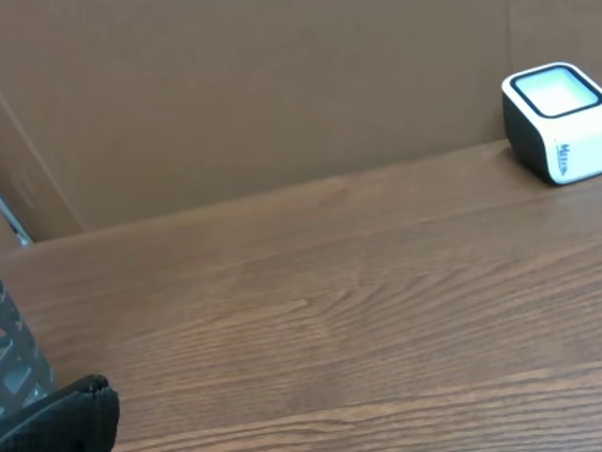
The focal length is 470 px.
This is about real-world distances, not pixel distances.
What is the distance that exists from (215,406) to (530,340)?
0.729ft

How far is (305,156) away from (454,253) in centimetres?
30.2

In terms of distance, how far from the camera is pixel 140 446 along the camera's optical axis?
1.075 feet

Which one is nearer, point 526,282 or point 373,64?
point 526,282

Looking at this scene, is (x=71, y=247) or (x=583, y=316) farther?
(x=71, y=247)

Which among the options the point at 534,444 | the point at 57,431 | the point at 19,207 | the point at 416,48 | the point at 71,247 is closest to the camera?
the point at 57,431

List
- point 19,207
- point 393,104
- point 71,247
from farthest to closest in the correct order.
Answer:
point 19,207 → point 71,247 → point 393,104

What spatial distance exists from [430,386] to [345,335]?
3.35 inches

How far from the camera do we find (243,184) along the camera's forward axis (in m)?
0.689

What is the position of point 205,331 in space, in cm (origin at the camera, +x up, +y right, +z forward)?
(-9.1, -8.1, 41.8)

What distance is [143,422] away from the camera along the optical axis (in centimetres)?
34.7

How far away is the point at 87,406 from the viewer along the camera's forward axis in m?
0.090

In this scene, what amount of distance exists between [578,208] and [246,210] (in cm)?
39.0

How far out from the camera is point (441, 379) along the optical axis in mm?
292

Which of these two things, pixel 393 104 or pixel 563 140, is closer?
pixel 563 140

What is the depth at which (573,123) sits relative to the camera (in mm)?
420

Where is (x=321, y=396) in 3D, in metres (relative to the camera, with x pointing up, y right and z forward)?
(-0.114, 0.014, 0.313)

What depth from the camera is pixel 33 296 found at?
1.913 ft

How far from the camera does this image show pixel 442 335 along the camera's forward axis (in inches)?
12.75

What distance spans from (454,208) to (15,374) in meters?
0.381

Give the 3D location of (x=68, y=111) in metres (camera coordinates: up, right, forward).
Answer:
(0.152, -0.307, 0.678)

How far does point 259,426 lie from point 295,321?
10.0 cm

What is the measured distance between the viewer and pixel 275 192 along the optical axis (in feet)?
2.091
